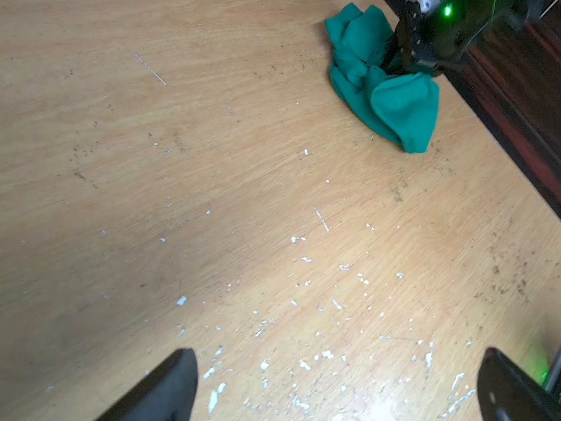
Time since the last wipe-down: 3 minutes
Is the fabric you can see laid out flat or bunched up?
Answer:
It is bunched up.
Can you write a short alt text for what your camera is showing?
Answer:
A worn, light-brown wooden surface marked with pale flecks, with a crumpled teal cloth and a dark device near the top right.
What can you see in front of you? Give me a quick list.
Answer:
Wooden surface, teal cloth, dark device with a green light, dark gripper fingertips
How far away along the pointing direction is the cloth at x=391, y=99 from the gripper fingertips? Answer in m. Answer in JSON.
Answer:
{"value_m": 0.366}
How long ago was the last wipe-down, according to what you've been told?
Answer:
3 minutes ago
Aligning with the cloth at x=391, y=99. Lateral correction? Vertical correction? Answer in m. Answer in JSON. Positive means left and down.
Answer:
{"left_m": -0.100, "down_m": -0.012}
